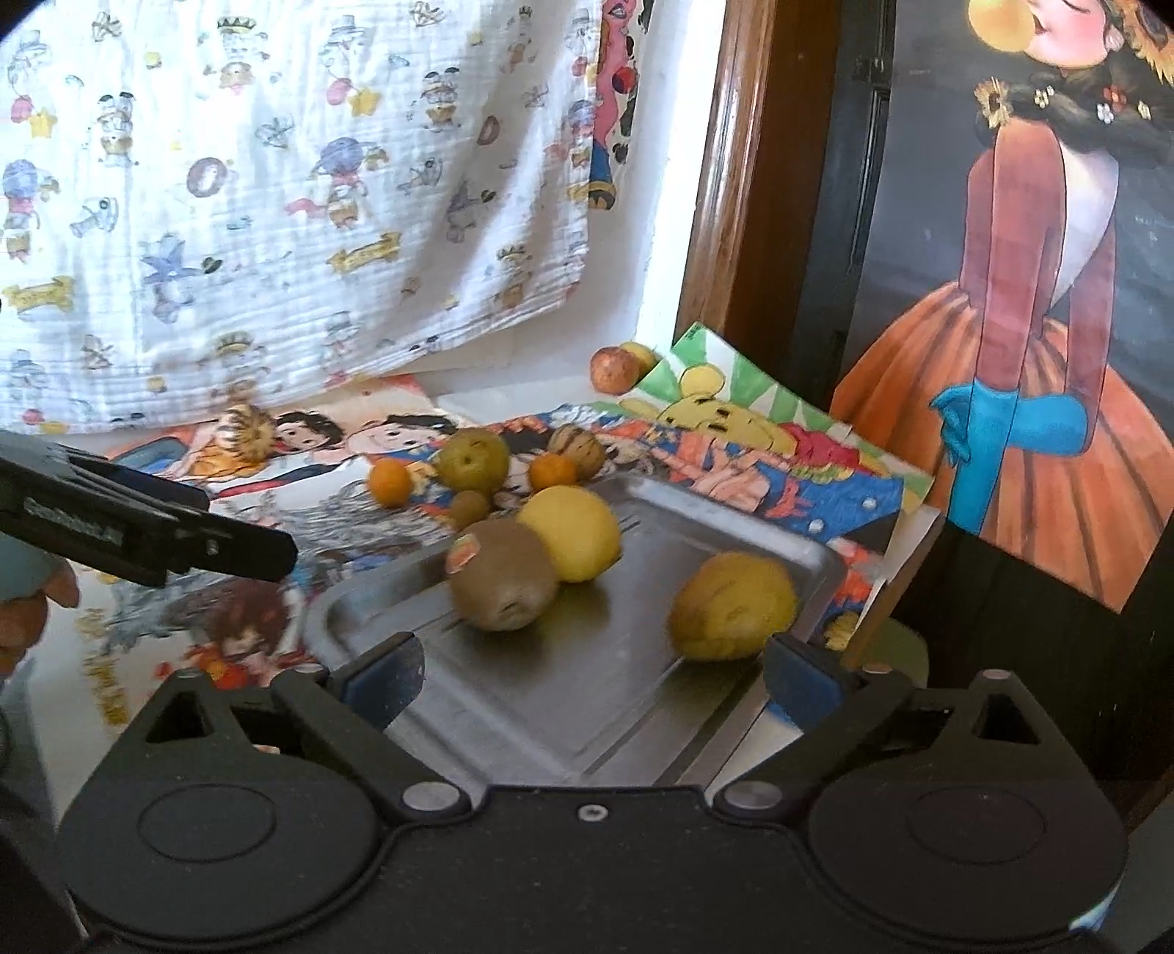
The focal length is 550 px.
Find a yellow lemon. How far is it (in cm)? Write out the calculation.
Pixel: (571, 532)
Edge pixels: (545, 489), (605, 572)
Size in the image = √((605 − 545)² + (572 − 489)²) = 102 px
Real size ≈ 5.9 cm
Depth = focal length × real size ÷ size in the image = 550 × 5.9 ÷ 102 = 31.8 cm
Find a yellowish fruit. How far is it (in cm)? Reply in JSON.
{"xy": [731, 606], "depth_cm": 24.9}
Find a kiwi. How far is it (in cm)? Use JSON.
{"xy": [502, 585], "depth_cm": 25.7}
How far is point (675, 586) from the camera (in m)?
0.335
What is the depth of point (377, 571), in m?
0.288
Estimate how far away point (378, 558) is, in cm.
31.0
